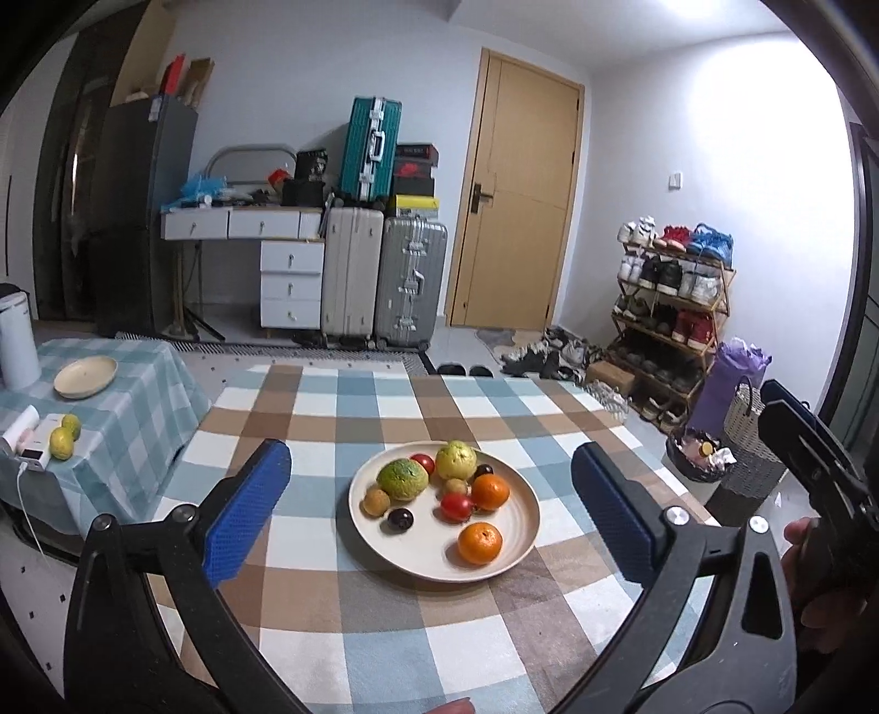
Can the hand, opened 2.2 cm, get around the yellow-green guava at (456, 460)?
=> No
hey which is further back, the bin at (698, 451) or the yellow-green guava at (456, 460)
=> Of the pair the bin at (698, 451) and the yellow-green guava at (456, 460), the one farther out is the bin.
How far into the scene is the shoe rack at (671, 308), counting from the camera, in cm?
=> The camera is separated from the shoe rack at (671, 308) by 146.9 cm.
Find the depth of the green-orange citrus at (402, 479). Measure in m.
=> The distance from the camera to the green-orange citrus at (402, 479) is 0.319 m.
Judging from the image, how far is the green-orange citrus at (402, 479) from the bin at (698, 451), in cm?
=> Measured in 3D, the distance from the green-orange citrus at (402, 479) to the bin at (698, 451) is 85.6 cm.
